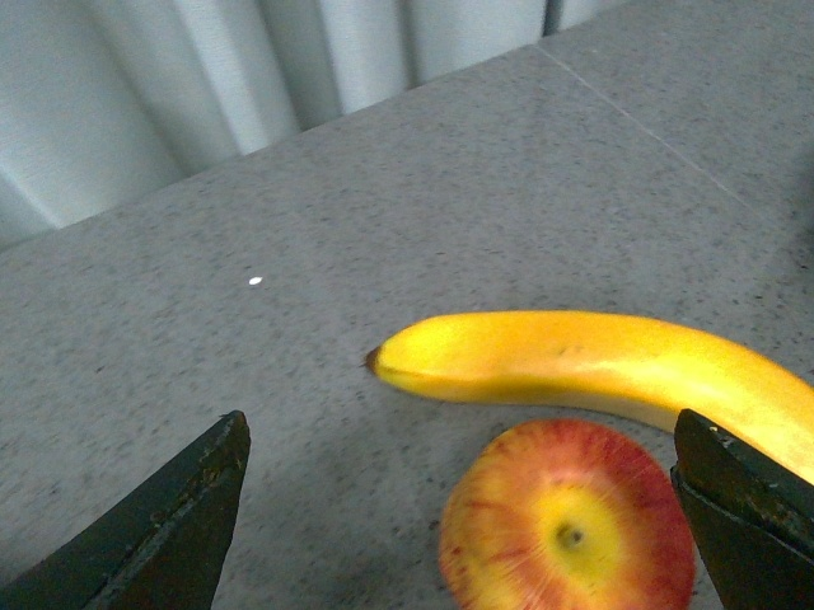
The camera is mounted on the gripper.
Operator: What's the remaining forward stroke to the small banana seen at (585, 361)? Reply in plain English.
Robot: The axial distance from the jaws to the small banana seen at (585, 361) is 0.076 m.
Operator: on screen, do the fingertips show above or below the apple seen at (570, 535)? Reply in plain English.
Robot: The fingertips appear above the apple seen at (570, 535) in the picture.
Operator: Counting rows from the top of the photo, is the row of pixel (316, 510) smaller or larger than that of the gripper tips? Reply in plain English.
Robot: The row number is larger for pixel (316, 510).
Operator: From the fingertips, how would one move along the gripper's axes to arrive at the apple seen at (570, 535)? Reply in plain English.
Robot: The three-part move needed to put the fingertips on the apple seen at (570, 535) is 0.033 m right, 0.043 m down and 0.005 m forward.
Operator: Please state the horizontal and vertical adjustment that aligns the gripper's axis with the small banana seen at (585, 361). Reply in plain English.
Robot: The alignment correction needed for the small banana seen at (585, 361) in the gripper's own frame is 0.058 m right and 0.040 m down.
